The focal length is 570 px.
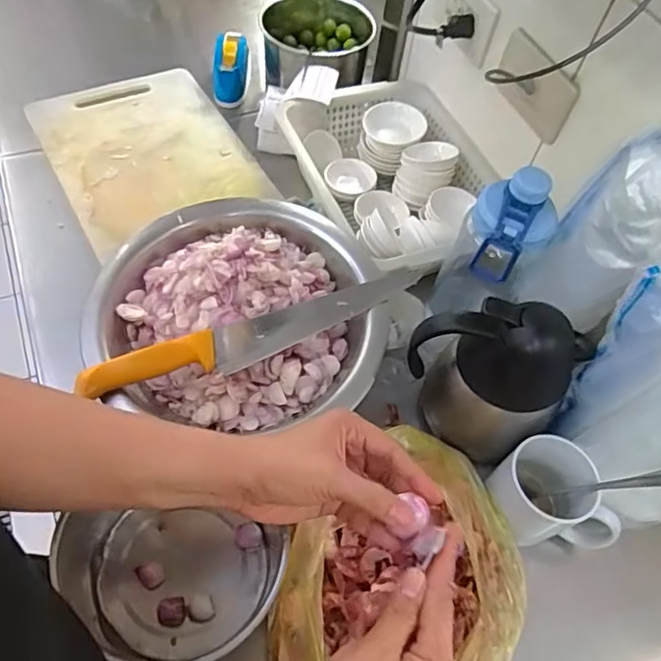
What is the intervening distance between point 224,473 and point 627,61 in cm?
51.7

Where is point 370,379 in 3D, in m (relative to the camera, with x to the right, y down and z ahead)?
(0.040, 0.049, 0.568)

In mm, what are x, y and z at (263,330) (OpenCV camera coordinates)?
(-69, 0, 578)

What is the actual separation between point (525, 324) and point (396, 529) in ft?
0.736

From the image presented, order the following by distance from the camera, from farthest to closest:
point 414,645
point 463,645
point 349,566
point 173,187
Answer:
1. point 173,187
2. point 349,566
3. point 463,645
4. point 414,645

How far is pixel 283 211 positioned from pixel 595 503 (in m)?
0.447

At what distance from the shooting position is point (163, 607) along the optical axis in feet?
1.640

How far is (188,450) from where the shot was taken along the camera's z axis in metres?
0.390

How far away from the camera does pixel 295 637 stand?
448 millimetres

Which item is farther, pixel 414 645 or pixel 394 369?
pixel 394 369

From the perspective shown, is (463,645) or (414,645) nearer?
(414,645)

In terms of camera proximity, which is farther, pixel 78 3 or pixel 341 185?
pixel 78 3

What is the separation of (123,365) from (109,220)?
281 mm

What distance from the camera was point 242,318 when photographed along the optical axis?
584 millimetres

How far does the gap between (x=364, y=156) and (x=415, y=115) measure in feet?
0.299

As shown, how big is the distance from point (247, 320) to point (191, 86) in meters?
0.517

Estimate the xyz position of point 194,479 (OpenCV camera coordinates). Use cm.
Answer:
(-9.4, 10.3, 38.8)

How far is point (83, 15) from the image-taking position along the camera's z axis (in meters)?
1.176

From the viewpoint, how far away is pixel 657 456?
0.484 meters

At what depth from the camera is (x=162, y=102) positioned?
0.878 m

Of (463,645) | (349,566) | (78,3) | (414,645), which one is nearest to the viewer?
(414,645)

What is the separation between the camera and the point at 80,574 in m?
0.472

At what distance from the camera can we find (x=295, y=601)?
452 millimetres
